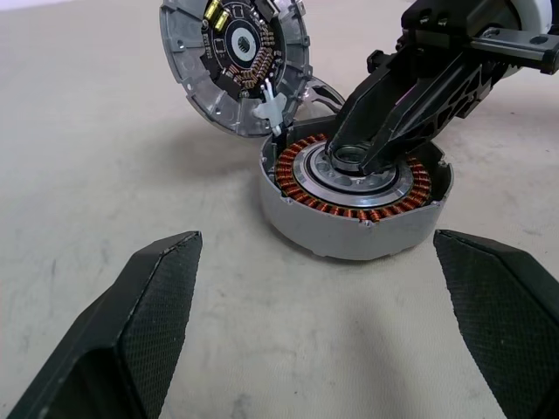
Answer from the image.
Could you work out the distance between the point at [115, 156] and the lid seen at [233, 54] in millimeters?
Answer: 99
Which is farther out, the lid seen at [233, 54] or the point at [514, 377]?
Answer: lid seen at [233, 54]
The point at [115, 156] or the point at [316, 250]: which one is farther away from the camera?
Answer: point at [115, 156]
Tell me the depth offset from the point at [425, 170] to the point at [530, 151]. I need it in millimeters.
Answer: 44
Between the point at [489, 162] and the point at [348, 191], which is nearer the lens?
Answer: point at [348, 191]
Estimate how far the point at [530, 151] lies from the point at [316, 250] in the physical scene. I need it in millimeters.
Answer: 166
